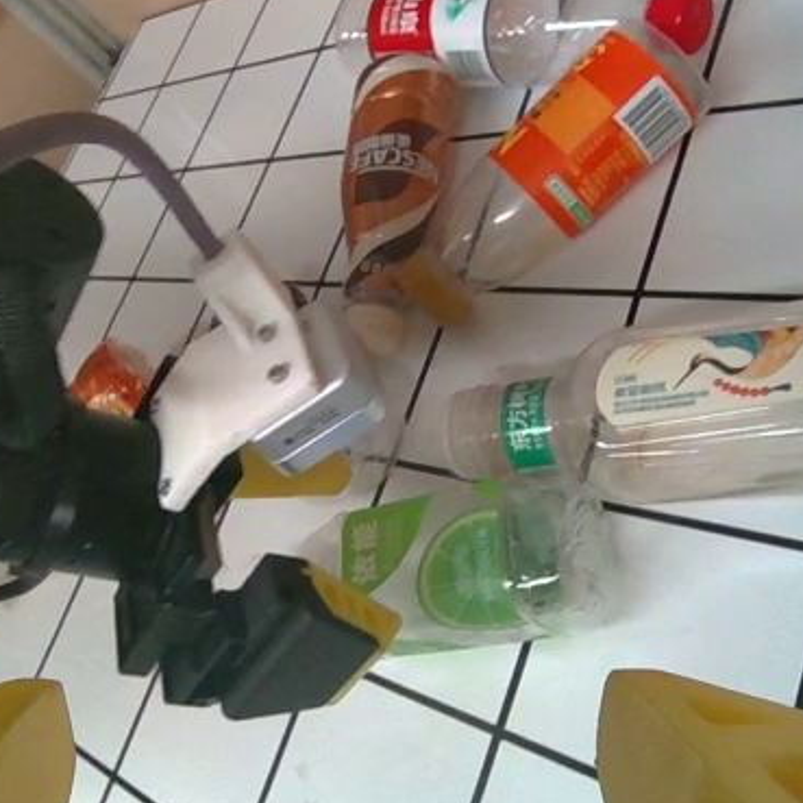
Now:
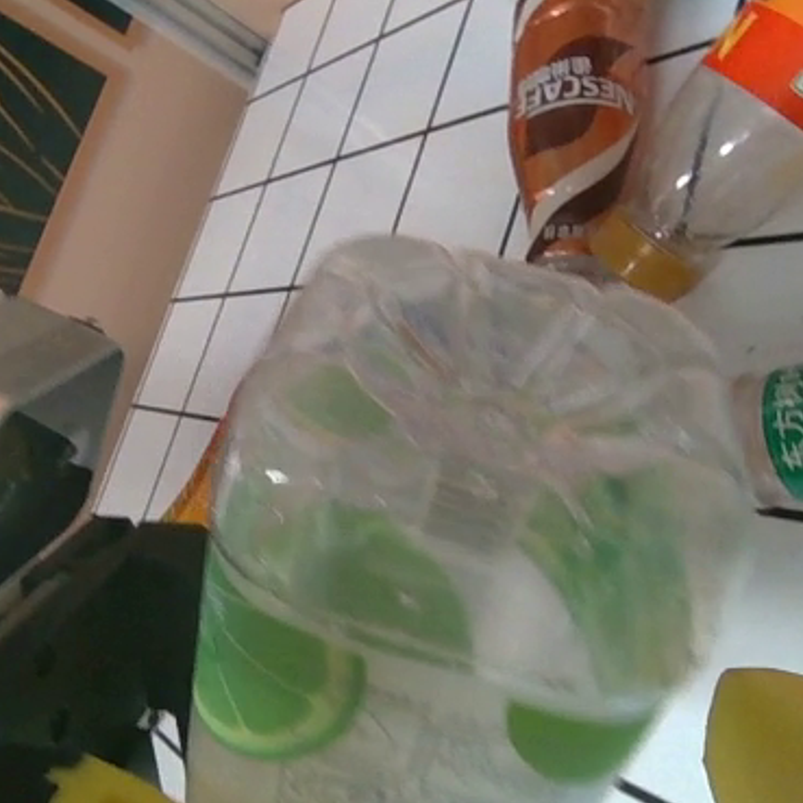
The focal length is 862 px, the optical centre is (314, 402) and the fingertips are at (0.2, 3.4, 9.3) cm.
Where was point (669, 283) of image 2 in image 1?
[451, 314]
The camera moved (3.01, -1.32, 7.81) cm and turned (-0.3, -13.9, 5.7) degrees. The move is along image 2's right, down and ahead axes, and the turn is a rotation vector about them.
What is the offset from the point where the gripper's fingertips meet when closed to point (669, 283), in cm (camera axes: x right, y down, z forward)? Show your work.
In image 1: (451, 314)
Lens distortion: small
With the camera's turn undone = (451, 314) rotated by (0.3, 13.9, -5.7) degrees = (668, 278)
Parallax in y = 278 − 283 = -5 px, too small to triangulate
Estimated depth ≈ 31.5 cm
Right of the camera = (x − centre x) × depth / focal length = (669 − 314) × 31.5 / 862 = 13.0 cm
Down from the camera = (y − centre y) × depth / focal length = (283 − 402) × 31.5 / 862 = -4.3 cm
From the fingertips = (right, down, depth) − fingertips = (13.0, -4.3, 31.5) − (0.2, 3.4, 9.3) = (12.8, -7.7, 22.2) cm
Between the fingers? no
